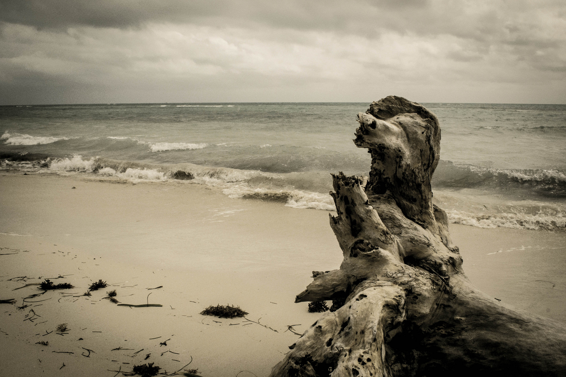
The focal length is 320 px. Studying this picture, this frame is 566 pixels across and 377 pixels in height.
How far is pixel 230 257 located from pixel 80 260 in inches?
93.2

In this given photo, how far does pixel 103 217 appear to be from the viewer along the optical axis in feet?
25.6

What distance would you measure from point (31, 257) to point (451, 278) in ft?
19.0

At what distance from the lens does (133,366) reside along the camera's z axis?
8.85ft

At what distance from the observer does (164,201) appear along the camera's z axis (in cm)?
942

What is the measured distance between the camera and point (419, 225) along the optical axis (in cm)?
322

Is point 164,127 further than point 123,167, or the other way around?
point 164,127

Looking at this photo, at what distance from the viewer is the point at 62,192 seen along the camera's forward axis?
1005cm

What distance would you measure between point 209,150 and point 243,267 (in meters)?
13.2

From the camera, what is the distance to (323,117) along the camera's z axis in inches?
1496

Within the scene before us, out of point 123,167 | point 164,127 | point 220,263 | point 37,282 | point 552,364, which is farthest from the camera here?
point 164,127

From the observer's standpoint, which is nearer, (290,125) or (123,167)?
(123,167)

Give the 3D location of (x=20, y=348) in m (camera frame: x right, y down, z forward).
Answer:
(-2.35, 1.43, 2.83)

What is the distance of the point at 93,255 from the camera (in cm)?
535

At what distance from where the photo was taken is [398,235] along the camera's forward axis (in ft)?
9.86

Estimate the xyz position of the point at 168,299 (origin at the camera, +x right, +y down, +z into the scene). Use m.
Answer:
(-1.44, 1.40, 3.97)

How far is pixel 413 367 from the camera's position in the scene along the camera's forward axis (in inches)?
98.8

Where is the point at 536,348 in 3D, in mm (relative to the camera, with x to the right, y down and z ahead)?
(1874, 1183, 2338)

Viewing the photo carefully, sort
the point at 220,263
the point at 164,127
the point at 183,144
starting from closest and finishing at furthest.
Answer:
the point at 220,263 → the point at 183,144 → the point at 164,127

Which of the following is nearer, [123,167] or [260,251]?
[260,251]

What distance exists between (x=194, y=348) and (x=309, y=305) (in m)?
1.54

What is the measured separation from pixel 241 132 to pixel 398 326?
895 inches

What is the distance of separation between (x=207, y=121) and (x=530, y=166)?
1126 inches
